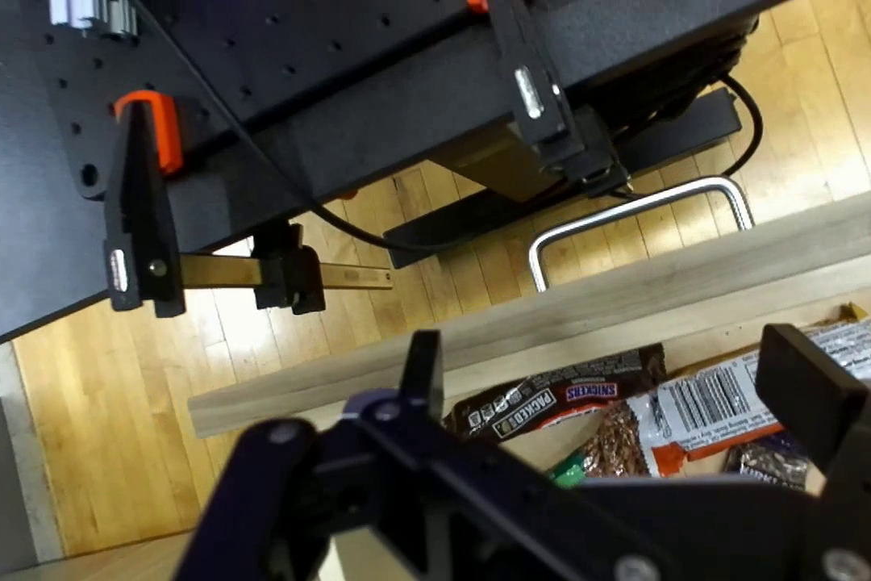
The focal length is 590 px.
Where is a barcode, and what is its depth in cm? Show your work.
Location: (708, 398)
Edges: (677, 410), (739, 386)
Apparent span = sqrt((739 - 677)^2 + (410 - 386)^2) = 66 px
Physical span: about 3.2 cm
Depth = focal length * physical span / apparent span = 590 * 3.2 / 66 = 28.6 cm
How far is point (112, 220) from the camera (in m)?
0.26
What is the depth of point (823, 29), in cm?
91.7
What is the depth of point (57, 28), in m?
0.31
